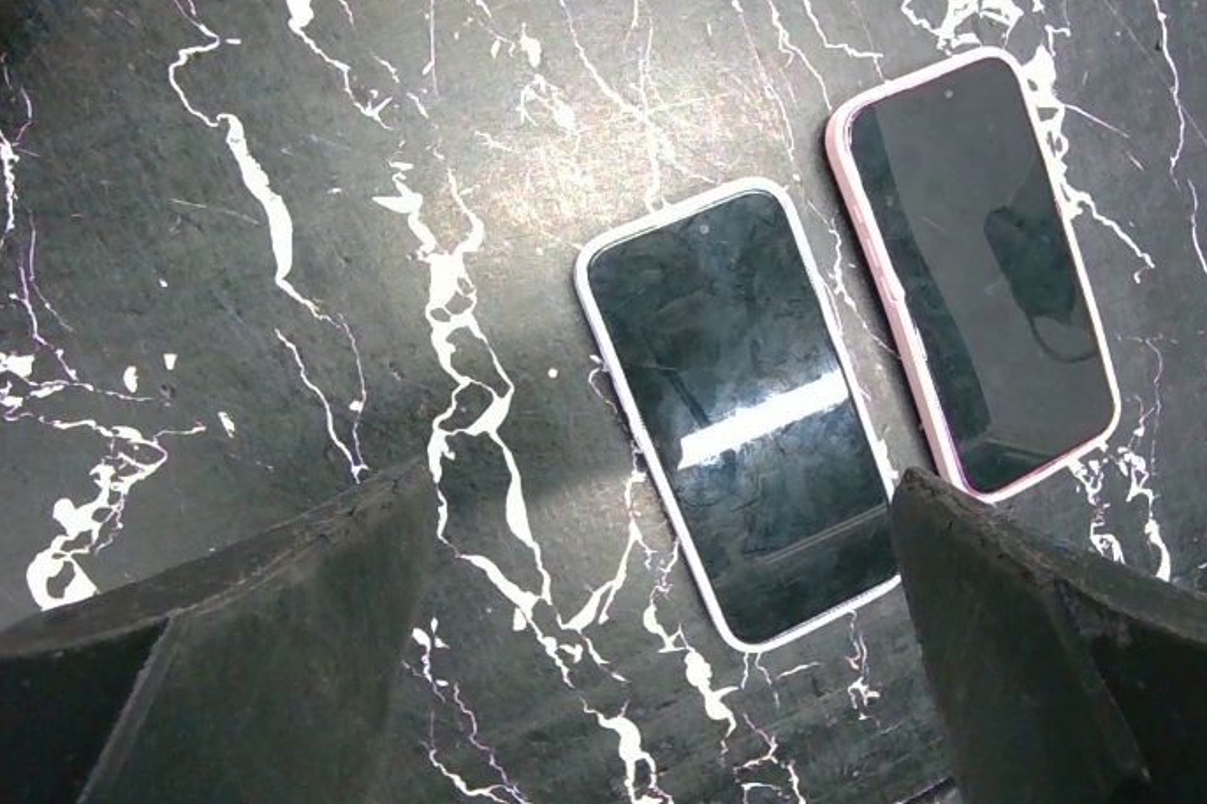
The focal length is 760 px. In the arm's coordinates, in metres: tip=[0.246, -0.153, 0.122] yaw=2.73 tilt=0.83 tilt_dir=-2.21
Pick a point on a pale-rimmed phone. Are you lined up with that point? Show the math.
Pale-rimmed phone: pixel (743, 409)
Spot straight below the gripper: (588, 419)
Gap right in the picture ≈ 0.051 m
Gap up in the picture ≈ 0.003 m
Picture right, in the arm's axes = (cos(yaw), sin(yaw)) = (cos(2.73), sin(2.73)) = (-0.916, 0.400)
Picture up, in the arm's axes = (-sin(yaw), cos(yaw)) = (-0.400, -0.916)
Move = gap right × picture right + gap up × picture up = 0.051 × (-0.916, 0.400) + 0.003 × (-0.400, -0.916) = (-0.048, 0.018) m
Goal = tip + move = (0.246, -0.153) + (-0.048, 0.018) = (0.198, -0.135) m
Length of the move = √((-0.048)² + 0.018²) = 0.051 m
Lined up (within 0.02 m)? 0.051 ≥ 0.02, so no
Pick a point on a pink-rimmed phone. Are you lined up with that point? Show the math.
Pink-rimmed phone: pixel (980, 277)
Spot straight below the gripper: (588, 419)
Gap right in the picture ≈ 0.136 m
Gap up in the picture ≈ 0.048 m
Picture right, in the arm's axes = (cos(yaw), sin(yaw)) = (cos(2.73), sin(2.73)) = (-0.916, 0.400)
Picture up, in the arm's axes = (-sin(yaw), cos(yaw)) = (-0.400, -0.916)
Move = gap right × picture right + gap up × picture up = 0.136 × (-0.916, 0.400) + 0.048 × (-0.400, -0.916) = (-0.144, 0.010) m
Goal = tip + move = (0.246, -0.153) + (-0.144, 0.010) = (0.102, -0.143) m
Length of the move = √((-0.144)² + 0.010²) = 0.144 m
Lined up (within 0.02 m)? 0.144 ≥ 0.02, so no
